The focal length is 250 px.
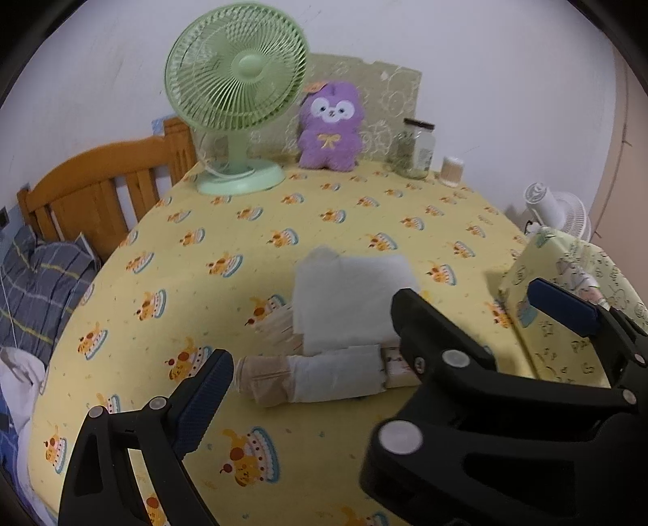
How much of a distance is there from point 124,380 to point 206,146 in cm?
58.4

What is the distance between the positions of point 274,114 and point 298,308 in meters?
0.33

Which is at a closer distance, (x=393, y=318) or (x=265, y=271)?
(x=393, y=318)

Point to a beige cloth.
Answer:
[267,380]

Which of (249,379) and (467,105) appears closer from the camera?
(249,379)

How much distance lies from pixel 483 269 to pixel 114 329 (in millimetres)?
411

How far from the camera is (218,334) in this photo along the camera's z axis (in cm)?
17.9

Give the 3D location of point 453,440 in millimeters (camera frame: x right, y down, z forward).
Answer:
(25, 31, 38)

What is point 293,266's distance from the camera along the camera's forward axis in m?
0.25

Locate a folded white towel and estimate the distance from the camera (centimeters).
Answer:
(348, 299), 15.7 centimeters

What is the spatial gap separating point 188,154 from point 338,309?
585 millimetres

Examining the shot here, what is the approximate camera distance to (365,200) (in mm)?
384

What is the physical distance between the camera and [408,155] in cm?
48.2

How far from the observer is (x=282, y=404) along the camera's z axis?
0.14 metres

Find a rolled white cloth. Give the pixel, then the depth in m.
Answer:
[335,376], 0.138 m

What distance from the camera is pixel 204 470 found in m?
0.10

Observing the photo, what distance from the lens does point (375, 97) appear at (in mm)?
470

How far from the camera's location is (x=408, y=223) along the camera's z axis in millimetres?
338

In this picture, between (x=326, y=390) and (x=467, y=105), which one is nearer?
(x=326, y=390)

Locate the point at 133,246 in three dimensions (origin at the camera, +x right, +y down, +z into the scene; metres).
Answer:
(-0.256, -0.048, 0.255)
